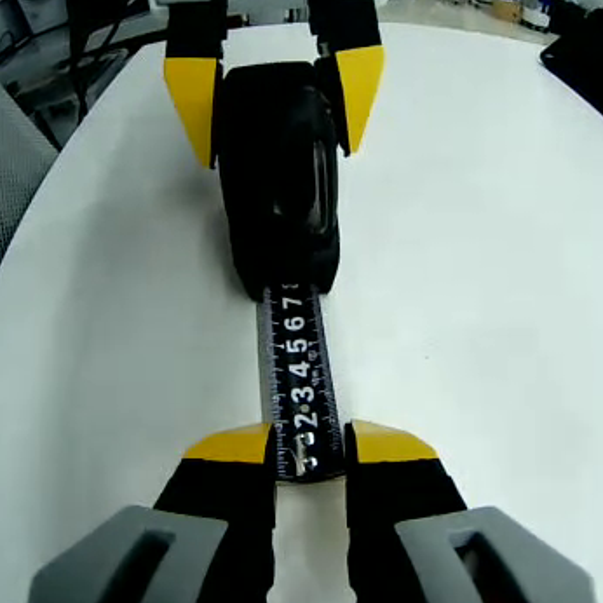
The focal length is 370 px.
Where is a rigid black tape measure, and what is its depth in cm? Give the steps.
Position in the image: (291, 330)
Edges: (267, 387), (329, 379)
Size in pixels = √((329 − 267)² + (387 − 379)²) = 63 px
Actual size ≈ 2.3 cm
Distance = focal length × actual size ÷ size in pixels = 370 × 2.3 ÷ 63 = 13.5 cm
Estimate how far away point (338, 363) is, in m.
0.145
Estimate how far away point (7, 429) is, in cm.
11.8
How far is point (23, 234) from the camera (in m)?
0.199
